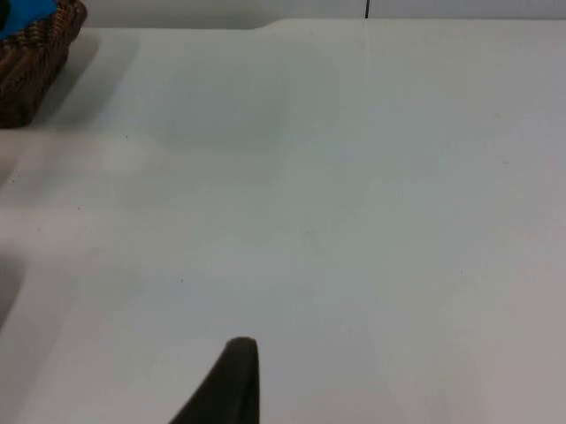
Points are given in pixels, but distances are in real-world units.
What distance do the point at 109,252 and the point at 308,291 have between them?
0.597 ft

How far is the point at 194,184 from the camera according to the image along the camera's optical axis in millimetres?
536

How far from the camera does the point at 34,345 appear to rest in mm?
425

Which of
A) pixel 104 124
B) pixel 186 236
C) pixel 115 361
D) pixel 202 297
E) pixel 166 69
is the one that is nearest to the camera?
pixel 115 361

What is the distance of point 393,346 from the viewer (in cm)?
41.7

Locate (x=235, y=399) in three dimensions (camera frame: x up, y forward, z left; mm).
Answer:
(-27, 86, 7)

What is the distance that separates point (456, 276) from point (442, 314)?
0.042m

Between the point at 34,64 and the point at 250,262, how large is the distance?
31.0cm

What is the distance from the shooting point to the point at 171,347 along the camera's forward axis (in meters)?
0.421

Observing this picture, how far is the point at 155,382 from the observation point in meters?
0.403

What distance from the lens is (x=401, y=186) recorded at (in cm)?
52.7

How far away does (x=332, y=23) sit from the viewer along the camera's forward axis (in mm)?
725

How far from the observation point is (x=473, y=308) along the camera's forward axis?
43.7 cm

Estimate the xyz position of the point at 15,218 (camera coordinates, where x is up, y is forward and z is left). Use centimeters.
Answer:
(0.8, 51.1, 25.0)

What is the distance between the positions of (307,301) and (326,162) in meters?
0.170

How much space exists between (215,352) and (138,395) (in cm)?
6.3

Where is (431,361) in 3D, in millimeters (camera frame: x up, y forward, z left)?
(-101, 408, -112)

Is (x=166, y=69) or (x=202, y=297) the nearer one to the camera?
(x=202, y=297)

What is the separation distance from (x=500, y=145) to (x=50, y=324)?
0.461 m

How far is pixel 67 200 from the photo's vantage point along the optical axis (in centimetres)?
52.5

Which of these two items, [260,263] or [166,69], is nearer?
[260,263]

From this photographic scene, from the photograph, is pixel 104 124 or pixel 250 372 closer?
pixel 250 372

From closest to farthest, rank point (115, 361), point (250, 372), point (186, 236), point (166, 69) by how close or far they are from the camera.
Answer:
1. point (250, 372)
2. point (115, 361)
3. point (186, 236)
4. point (166, 69)
